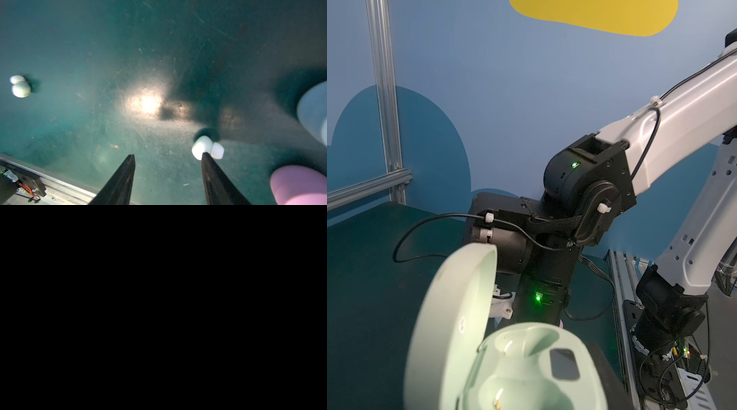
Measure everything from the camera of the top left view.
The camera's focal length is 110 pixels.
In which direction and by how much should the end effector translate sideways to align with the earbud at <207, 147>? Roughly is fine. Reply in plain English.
Around 3 cm to the right.
